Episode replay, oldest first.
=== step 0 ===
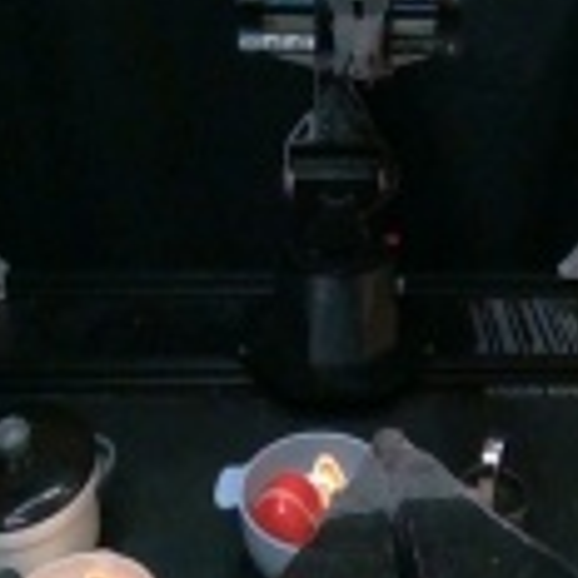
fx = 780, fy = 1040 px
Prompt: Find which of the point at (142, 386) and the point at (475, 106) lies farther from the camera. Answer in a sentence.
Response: That's the point at (475, 106).

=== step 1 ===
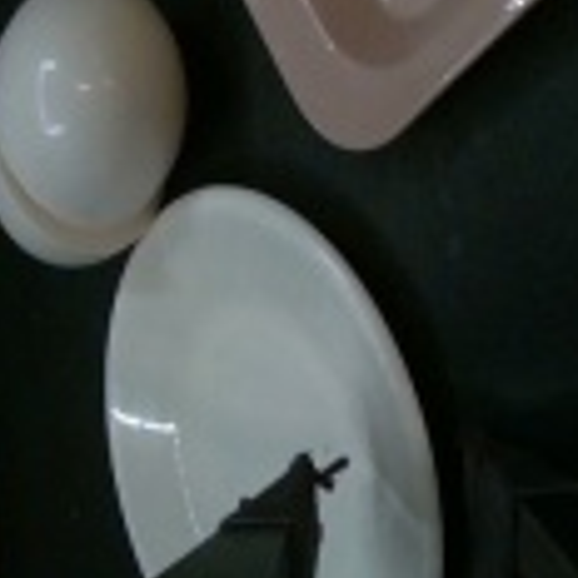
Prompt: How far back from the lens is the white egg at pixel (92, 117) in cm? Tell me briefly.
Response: Roughly 15.4 centimetres from the viewpoint.

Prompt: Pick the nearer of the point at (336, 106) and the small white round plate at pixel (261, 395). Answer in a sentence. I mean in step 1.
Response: The point at (336, 106) is closest.

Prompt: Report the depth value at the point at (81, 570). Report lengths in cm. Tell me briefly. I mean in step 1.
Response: Close to 23.6 centimetres.

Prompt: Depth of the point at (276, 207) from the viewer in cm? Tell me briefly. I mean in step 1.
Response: Depth: 15.3 centimetres.

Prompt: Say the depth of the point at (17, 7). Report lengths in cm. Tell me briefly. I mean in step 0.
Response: 97.5 centimetres.

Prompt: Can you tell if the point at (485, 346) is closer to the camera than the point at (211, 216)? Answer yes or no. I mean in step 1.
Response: yes

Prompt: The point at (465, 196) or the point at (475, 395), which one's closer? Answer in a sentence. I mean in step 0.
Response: That's the point at (475, 395).

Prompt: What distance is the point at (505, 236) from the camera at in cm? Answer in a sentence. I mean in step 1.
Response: The point at (505, 236) sits about 13.0 centimetres away.

